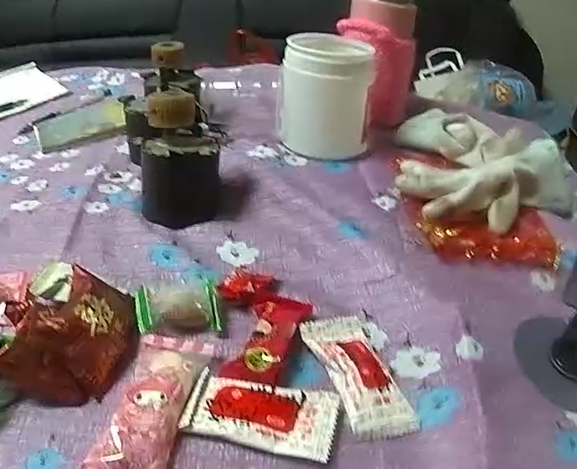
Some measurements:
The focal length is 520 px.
The 3D distance between pixel 352,109 and pixel 187,287 comes to 9.7 inches.
Judging by eye, pixel 352,109 is 18.0 inches from the camera.
Measured from the camera, pixel 110,191 is 16.2 inches away.
Along the camera's viewing axis, pixel 401,36 is 19.9 inches out.
The range from the camera to pixel 239,249 is 14.0 inches.
The vector from pixel 110,191 to pixel 476,186 has a length of 11.6 inches.
Of the pair pixel 31,190 and pixel 187,287, the one farther out is pixel 31,190.
Pixel 476,186 is at a depth of 15.4 inches.
